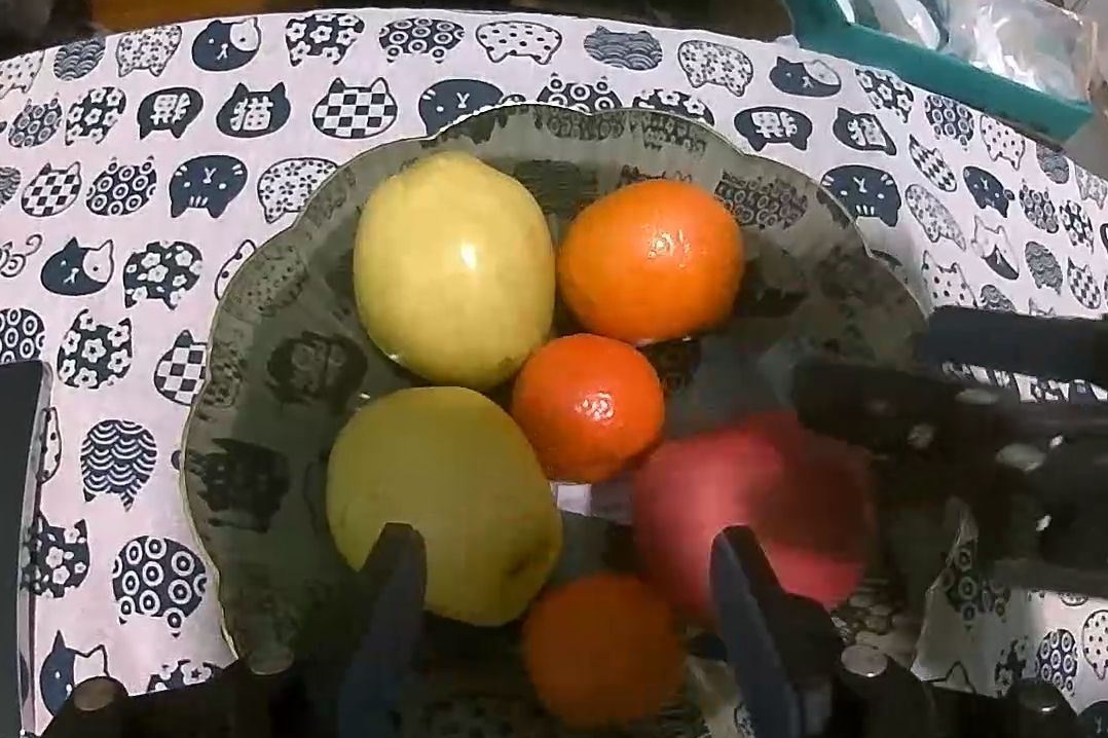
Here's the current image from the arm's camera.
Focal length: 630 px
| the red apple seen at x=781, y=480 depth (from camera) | 6 inches. |
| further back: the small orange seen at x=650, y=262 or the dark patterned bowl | The dark patterned bowl. |
